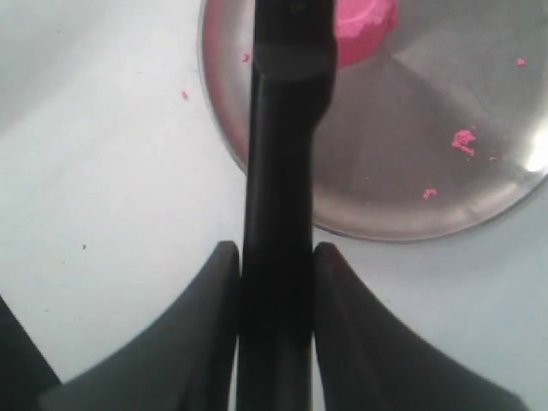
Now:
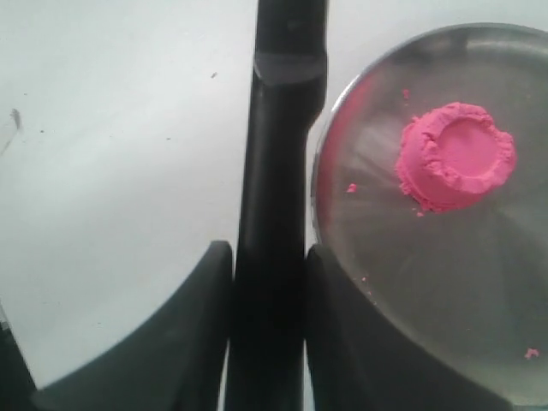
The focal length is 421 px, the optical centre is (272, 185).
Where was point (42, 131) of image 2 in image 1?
out of view
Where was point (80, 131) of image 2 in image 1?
out of view
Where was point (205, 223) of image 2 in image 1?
[104, 119]
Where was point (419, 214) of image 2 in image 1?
hidden
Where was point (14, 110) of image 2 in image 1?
out of view
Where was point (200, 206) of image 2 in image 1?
[98, 103]
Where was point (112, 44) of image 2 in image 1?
out of view
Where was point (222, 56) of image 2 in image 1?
out of view
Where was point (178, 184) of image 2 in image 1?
[74, 83]
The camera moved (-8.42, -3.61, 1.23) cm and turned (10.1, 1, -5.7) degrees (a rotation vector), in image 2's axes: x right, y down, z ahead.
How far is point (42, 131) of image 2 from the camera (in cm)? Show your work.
In image 1: out of view, so can't triangulate
Depth by eye ≈ 36.0 cm
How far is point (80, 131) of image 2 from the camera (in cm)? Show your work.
In image 1: out of view, so can't triangulate
Depth by eye ≈ 35.8 cm
